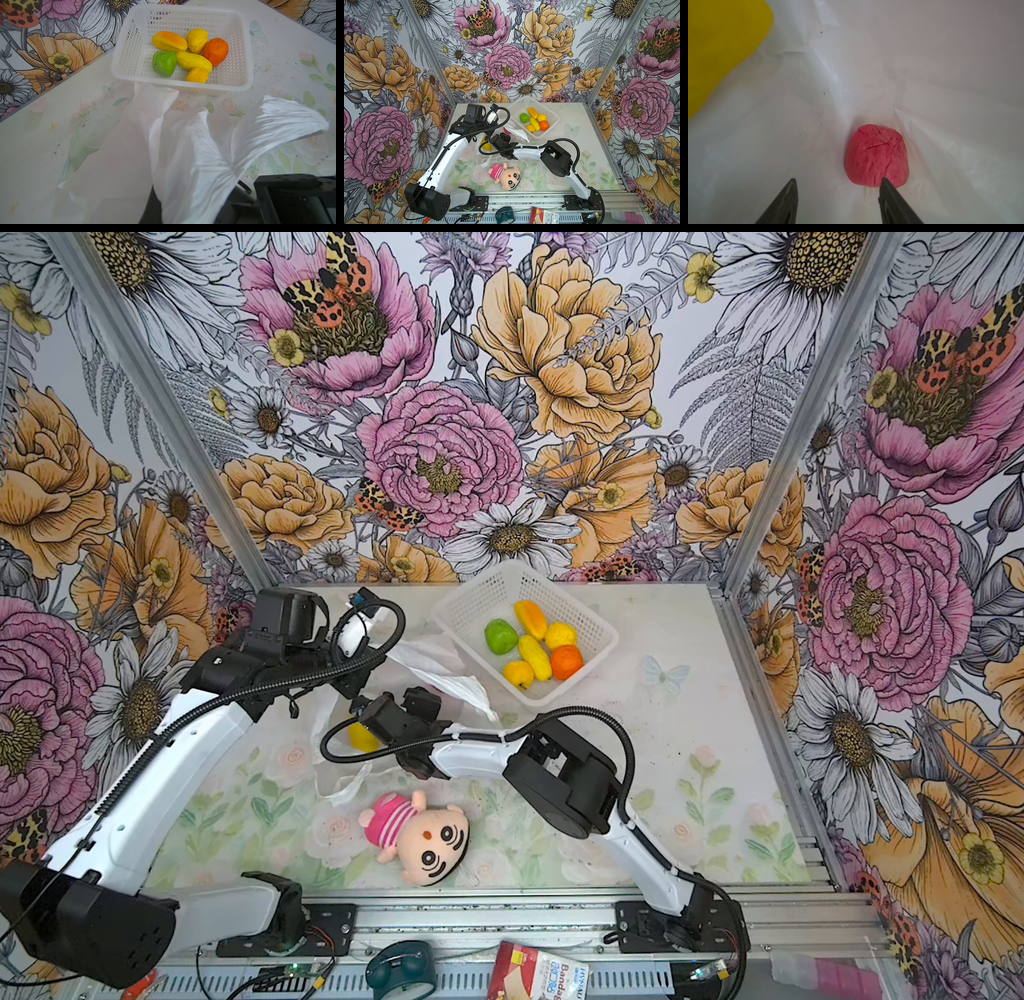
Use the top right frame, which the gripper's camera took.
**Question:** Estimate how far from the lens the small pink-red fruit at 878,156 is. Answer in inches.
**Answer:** Approximately 5.9 in.

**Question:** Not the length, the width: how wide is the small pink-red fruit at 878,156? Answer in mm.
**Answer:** Approximately 68 mm.

